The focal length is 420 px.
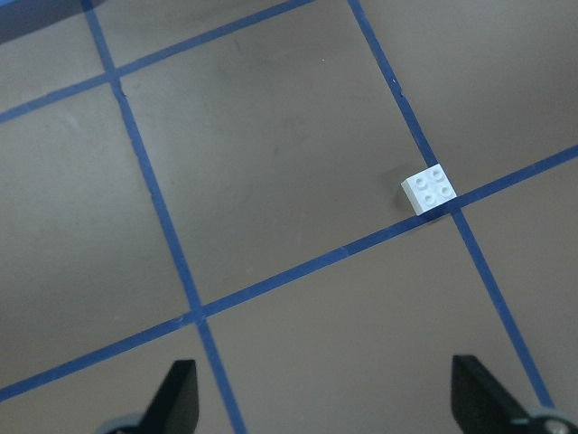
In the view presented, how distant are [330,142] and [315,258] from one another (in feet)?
0.346

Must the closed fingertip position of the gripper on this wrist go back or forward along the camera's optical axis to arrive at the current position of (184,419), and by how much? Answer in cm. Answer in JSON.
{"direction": "back", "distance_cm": 3.2}

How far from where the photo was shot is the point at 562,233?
363 millimetres

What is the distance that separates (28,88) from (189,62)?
154 mm

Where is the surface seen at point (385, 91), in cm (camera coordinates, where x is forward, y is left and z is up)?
(38.8, -8.7, 11.6)

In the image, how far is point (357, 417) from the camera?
0.341 metres

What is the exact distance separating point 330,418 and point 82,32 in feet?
1.372

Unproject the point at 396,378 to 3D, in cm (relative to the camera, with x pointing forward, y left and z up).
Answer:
(34.6, -8.7, -13.3)

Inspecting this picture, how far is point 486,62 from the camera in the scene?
39.0 cm

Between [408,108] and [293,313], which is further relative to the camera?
[408,108]

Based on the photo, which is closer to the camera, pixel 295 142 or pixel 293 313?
pixel 293 313

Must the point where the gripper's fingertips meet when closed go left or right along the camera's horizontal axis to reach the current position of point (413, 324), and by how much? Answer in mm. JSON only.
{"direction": "right", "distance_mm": 91}

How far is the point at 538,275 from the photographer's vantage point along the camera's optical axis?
1.173 feet

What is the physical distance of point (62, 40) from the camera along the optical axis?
1.321ft

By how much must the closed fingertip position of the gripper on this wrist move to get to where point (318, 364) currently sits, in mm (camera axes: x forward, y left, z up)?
(189, -11, -65)

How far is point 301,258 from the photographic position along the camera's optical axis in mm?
364

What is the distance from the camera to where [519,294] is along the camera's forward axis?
355 millimetres

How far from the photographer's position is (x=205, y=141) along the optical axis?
38.3cm

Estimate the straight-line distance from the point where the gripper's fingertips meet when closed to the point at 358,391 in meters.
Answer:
0.208

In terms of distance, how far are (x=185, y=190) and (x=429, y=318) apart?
239mm

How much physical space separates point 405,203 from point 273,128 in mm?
136

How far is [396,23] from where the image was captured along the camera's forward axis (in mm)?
399

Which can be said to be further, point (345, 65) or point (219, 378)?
point (345, 65)

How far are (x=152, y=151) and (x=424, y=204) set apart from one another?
24.4cm

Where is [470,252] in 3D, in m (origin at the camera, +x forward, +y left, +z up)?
(0.362, -0.154, -0.031)
